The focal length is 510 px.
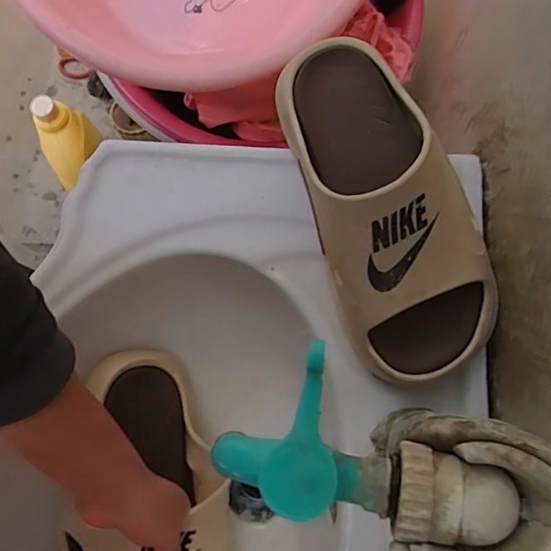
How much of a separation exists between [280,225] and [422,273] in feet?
0.434

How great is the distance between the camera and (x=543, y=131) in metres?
0.323

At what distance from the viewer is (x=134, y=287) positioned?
0.447m

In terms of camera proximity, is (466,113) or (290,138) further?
(466,113)

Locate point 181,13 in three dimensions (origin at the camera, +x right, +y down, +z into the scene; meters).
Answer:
(-0.103, -0.286, 0.554)

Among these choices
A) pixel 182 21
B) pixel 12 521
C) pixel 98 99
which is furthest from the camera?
pixel 98 99

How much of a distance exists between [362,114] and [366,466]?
28.4 cm

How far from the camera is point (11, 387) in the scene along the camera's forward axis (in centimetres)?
28.5

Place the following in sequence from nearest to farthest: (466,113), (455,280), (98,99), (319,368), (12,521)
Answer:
(319,368)
(455,280)
(12,521)
(466,113)
(98,99)

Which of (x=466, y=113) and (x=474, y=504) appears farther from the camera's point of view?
(x=466, y=113)

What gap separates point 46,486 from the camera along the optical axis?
1.375ft

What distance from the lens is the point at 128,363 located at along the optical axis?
1.503 feet

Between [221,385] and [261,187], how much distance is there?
19.9 centimetres

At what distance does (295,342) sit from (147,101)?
0.312 meters

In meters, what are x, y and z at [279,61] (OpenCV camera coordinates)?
(0.003, -0.186, 0.441)

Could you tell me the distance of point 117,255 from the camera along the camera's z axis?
1.449 feet

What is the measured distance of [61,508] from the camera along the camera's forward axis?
0.418 meters

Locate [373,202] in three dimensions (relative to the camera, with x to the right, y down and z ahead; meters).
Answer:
(0.062, -0.047, 0.322)

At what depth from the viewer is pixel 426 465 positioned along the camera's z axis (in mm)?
206

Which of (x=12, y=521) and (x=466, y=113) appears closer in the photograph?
(x=12, y=521)

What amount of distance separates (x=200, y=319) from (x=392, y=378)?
18.9 centimetres

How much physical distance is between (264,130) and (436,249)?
0.966 ft

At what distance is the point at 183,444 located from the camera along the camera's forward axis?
47.6cm
